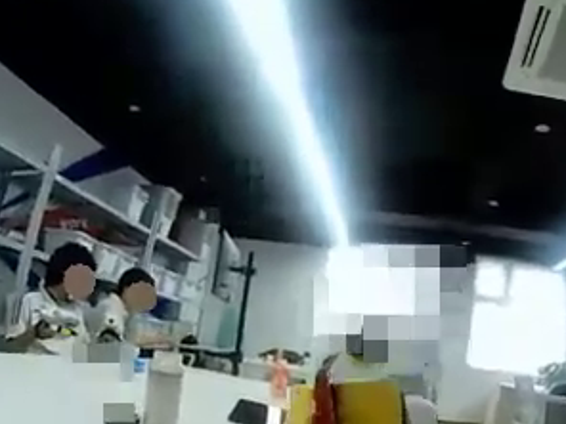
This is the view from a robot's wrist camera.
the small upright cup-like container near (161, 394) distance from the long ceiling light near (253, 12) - 1.90 m
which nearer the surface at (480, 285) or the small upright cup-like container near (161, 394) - The small upright cup-like container near (161, 394)
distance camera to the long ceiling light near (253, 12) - 1.97 m
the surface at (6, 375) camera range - 0.83 m
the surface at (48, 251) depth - 2.89 m
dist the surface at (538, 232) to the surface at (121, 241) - 4.69 m
